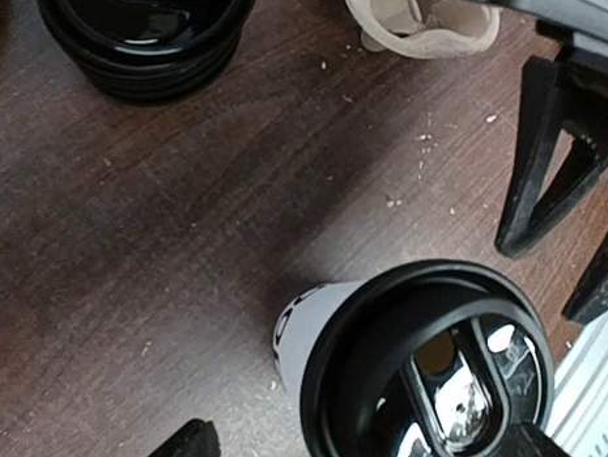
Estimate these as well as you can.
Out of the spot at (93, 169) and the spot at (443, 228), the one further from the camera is the spot at (443, 228).
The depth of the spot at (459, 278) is 128 millimeters.
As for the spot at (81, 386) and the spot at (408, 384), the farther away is the spot at (81, 386).
